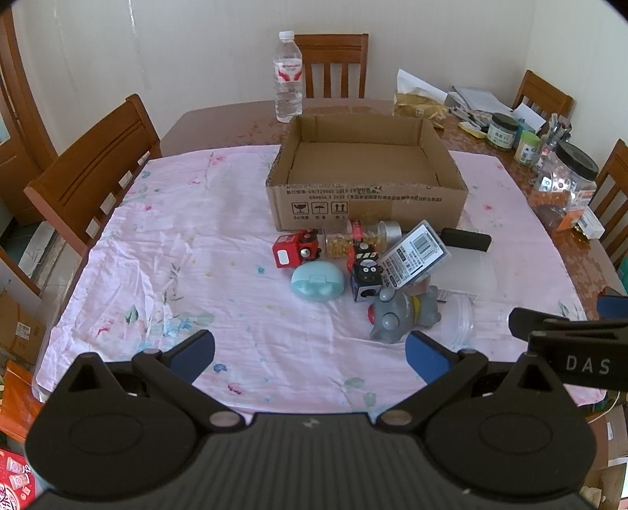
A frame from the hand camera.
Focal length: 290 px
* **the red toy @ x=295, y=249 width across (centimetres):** 3.8
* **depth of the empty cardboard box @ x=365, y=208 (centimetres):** 34.9
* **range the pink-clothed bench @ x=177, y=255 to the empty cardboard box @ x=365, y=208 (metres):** 0.254
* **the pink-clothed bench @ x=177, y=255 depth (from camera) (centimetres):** 36.6
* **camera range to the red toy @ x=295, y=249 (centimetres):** 32.3
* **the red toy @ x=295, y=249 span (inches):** 2.1
